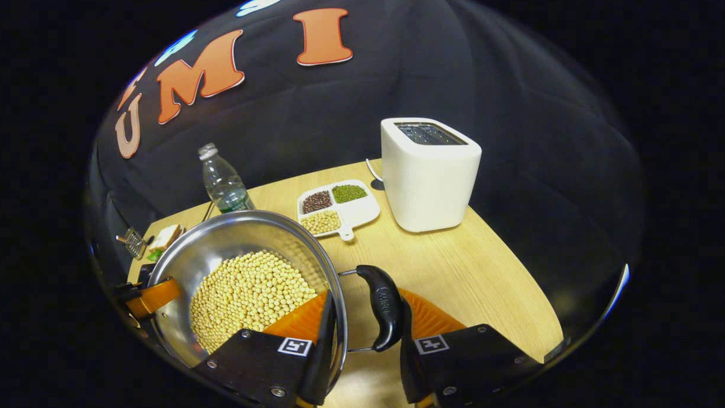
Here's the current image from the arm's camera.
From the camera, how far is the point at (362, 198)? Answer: 0.372 meters.
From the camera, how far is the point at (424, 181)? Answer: 0.229 meters.
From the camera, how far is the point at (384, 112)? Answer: 0.547 meters.
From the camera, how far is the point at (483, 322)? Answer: 0.151 meters.
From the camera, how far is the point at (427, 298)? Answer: 0.201 meters.
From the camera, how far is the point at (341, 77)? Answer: 0.440 meters.
